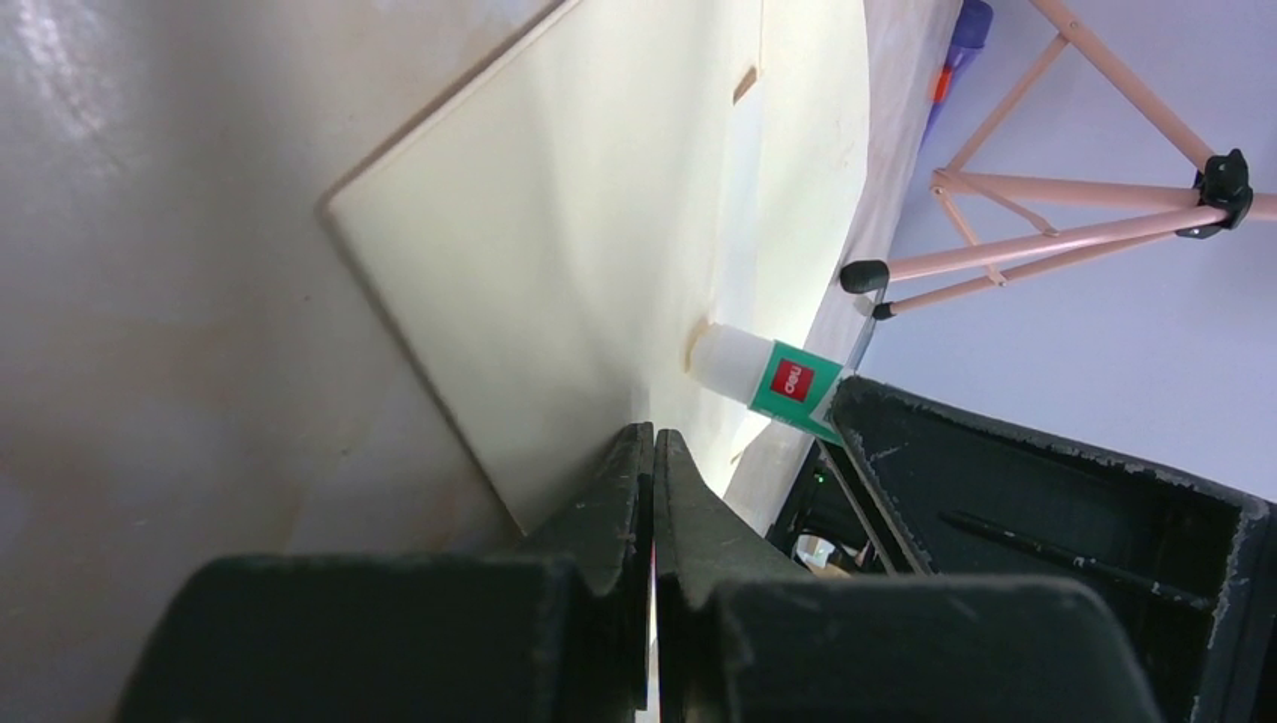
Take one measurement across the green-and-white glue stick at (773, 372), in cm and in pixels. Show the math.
Physical size ≈ 1.9 cm
Opposite edges: (757, 412), (785, 343)
Size in the image = √((785 − 757)² + (412 − 343)²) = 74 px
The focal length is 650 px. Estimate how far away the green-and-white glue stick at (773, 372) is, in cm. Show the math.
Distance = focal length × physical size / size in the image = 650 × 1.9 / 74 = 16.7 cm
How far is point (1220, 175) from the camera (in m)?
0.462
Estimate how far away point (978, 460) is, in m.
0.146
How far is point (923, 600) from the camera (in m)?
0.032
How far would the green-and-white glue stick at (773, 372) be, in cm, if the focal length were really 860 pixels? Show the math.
Distance = focal length × physical size / size in the image = 860 × 1.9 / 74 = 22.1 cm
